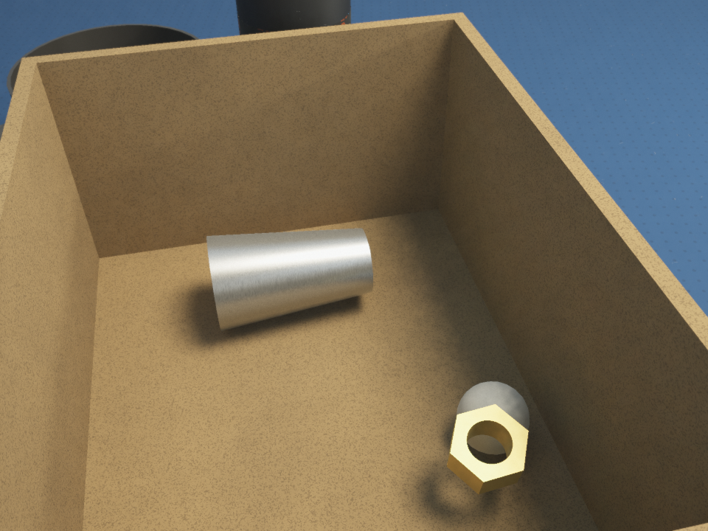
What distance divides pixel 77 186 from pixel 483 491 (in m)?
0.355

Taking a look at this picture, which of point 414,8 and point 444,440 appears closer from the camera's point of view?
point 444,440

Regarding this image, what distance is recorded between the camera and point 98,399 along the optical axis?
0.480 metres

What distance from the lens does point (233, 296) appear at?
1.587 feet

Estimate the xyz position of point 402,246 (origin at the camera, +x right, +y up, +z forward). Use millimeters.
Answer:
(39, 15, 591)

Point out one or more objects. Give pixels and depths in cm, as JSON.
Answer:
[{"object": "nut", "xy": [494, 428], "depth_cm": 40.4}]

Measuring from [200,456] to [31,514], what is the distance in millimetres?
127

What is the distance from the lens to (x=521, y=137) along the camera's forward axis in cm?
43.1

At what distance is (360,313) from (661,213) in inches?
11.11

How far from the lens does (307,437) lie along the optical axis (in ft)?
1.496

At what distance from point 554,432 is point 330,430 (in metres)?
0.137

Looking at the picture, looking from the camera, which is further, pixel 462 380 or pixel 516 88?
pixel 462 380

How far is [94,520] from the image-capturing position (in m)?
0.416

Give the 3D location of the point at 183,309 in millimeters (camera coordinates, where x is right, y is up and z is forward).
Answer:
(-125, -32, 541)

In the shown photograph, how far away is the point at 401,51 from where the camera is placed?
523 millimetres

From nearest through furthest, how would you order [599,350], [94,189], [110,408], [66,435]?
[599,350] → [66,435] → [110,408] → [94,189]

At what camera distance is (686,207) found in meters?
0.629

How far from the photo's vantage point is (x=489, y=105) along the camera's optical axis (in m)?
0.473
